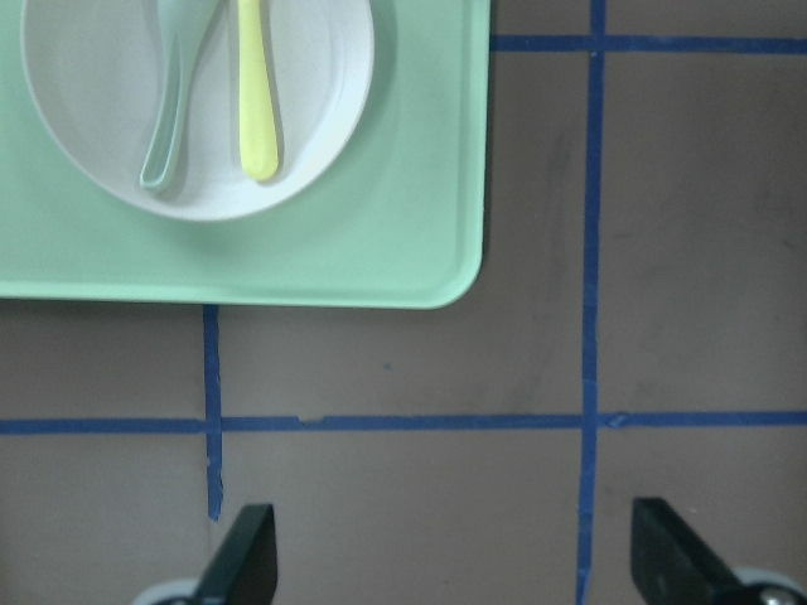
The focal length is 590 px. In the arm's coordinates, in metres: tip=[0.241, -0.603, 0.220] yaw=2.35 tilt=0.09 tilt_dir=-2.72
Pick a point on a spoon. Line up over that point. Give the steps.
Spoon: at (169, 129)
Spot straight below the gripper: (417, 388)
Error right in the image ≈ -0.149 m
Error up in the image ≈ 0.165 m
Image right, in the arm's axes = (cos(yaw), sin(yaw)) = (cos(2.35), sin(2.35)) = (-0.703, 0.711)
Image up, in the arm's axes = (-sin(yaw), cos(yaw)) = (-0.711, -0.703)
Move = error right × image right + error up × image up = -0.149 × (-0.703, 0.711) + 0.165 × (-0.711, -0.703) = (-0.013, -0.222) m
Goal = tip + move = (0.241, -0.603) + (-0.013, -0.222) = (0.228, -0.825) m
Length of the move = √((-0.013)² + (-0.222)²) = 0.222 m
Already lined up (within 0.02 m)? 0.222 ≥ 0.02, so no
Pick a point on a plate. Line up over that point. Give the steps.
Plate: at (91, 51)
Spot straight below the gripper: (417, 388)
Error right in the image ≈ -0.191 m
Error up in the image ≈ 0.211 m
Image right, in the arm's axes = (cos(yaw), sin(yaw)) = (cos(2.35), sin(2.35)) = (-0.703, 0.711)
Image up, in the arm's axes = (-sin(yaw), cos(yaw)) = (-0.711, -0.703)
Move = error right × image right + error up × image up = -0.191 × (-0.703, 0.711) + 0.211 × (-0.711, -0.703) = (-0.016, -0.284) m
Goal = tip + move = (0.241, -0.603) + (-0.016, -0.284) = (0.225, -0.887) m
Length of the move = √((-0.016)² + (-0.284)²) = 0.284 m
Already lined up (within 0.02 m)? 0.284 ≥ 0.02, so no
